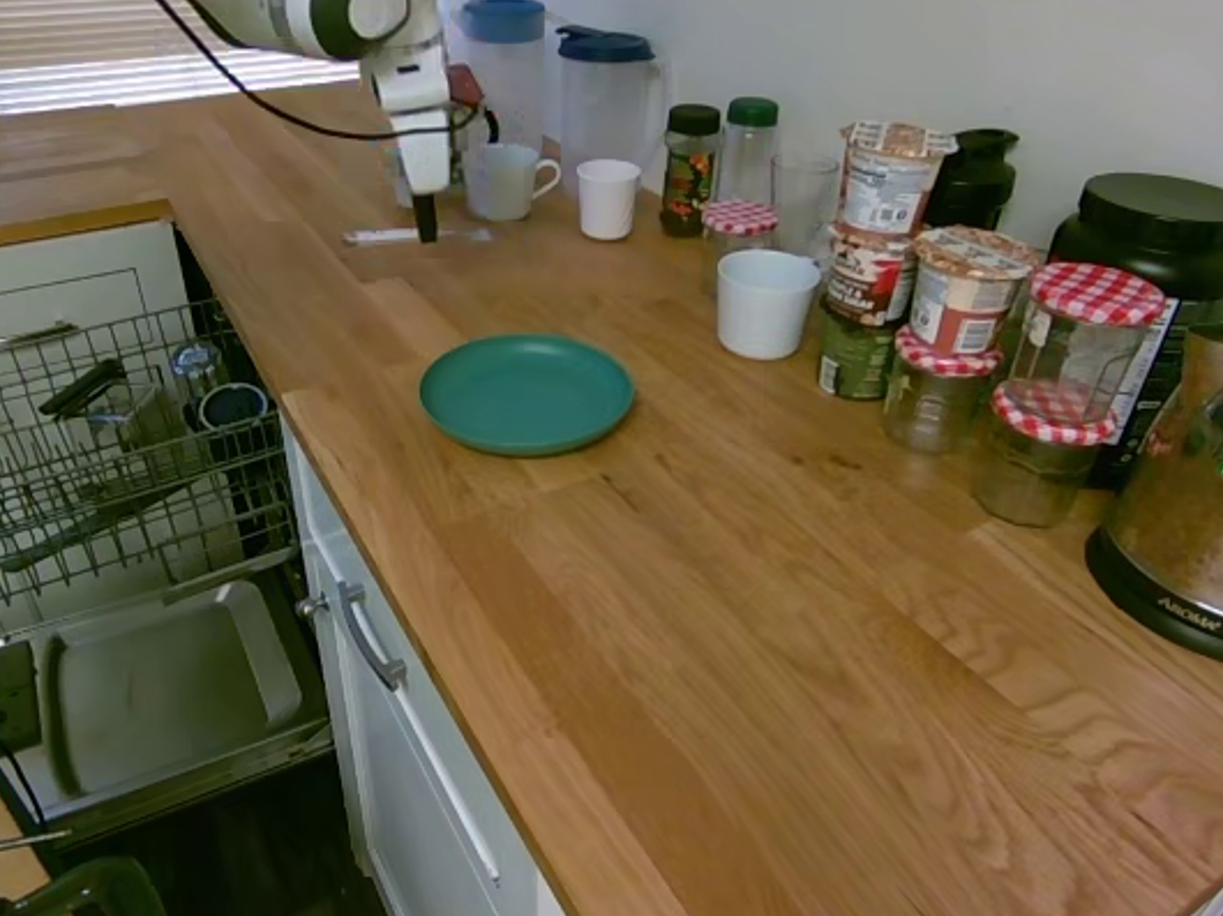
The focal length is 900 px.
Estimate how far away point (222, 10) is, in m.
0.77
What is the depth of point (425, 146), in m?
0.83
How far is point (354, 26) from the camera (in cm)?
73.8
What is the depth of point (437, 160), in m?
0.84
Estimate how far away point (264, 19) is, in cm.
75.4
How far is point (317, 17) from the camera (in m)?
0.72
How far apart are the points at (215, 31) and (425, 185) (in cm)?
22.7
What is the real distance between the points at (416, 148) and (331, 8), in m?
0.15
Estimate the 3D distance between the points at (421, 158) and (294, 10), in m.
0.17
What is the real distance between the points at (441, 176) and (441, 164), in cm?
1.1
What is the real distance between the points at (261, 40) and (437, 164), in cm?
18.4
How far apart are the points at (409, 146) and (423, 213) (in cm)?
13.7
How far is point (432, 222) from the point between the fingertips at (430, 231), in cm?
2.2
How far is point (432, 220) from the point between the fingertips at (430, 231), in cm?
2.5
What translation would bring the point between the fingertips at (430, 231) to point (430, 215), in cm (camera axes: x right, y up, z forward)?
0.3, 1.2, -2.9
